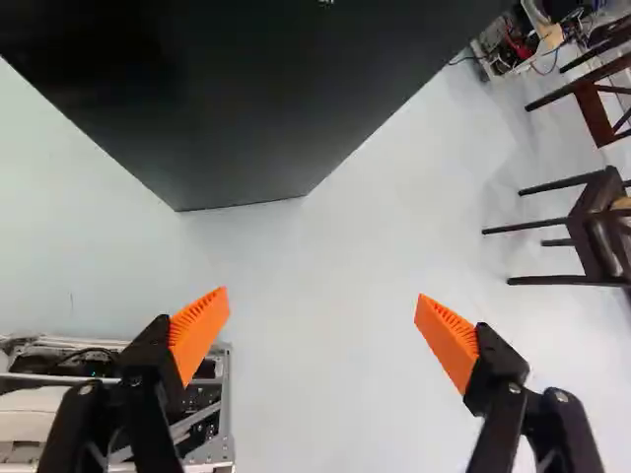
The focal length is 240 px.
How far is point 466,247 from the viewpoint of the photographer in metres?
1.247

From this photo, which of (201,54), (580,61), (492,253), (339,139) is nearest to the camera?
(201,54)

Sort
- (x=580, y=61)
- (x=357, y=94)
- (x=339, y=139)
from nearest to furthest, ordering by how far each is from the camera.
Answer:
(x=357, y=94) < (x=339, y=139) < (x=580, y=61)

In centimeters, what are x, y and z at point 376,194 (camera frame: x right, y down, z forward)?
(23.6, -23.4, 106.6)

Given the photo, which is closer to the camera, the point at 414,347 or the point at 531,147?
the point at 414,347

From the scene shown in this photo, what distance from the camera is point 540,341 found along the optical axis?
1.428 m

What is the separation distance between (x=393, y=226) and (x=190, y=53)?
0.981m

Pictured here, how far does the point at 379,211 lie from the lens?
3.491 feet

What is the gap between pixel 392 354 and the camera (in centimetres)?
104.4

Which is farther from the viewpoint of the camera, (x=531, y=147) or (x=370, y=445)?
(x=531, y=147)

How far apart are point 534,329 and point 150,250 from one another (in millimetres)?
2023

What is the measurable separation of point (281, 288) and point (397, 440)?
2.814 feet

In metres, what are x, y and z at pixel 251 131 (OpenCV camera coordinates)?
(-0.118, -0.189, 0.386)

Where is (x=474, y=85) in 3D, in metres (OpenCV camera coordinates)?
(0.876, -0.937, 1.342)

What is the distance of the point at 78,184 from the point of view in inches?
27.31

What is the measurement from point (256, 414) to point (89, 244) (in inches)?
30.36

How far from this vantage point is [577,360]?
1.568 m

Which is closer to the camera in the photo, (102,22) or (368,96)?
(102,22)

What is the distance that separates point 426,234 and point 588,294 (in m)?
1.572

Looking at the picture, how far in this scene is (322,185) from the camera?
981mm

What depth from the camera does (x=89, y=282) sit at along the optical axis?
68.6 cm

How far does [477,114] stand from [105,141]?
1.678m

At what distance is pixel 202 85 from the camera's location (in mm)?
264
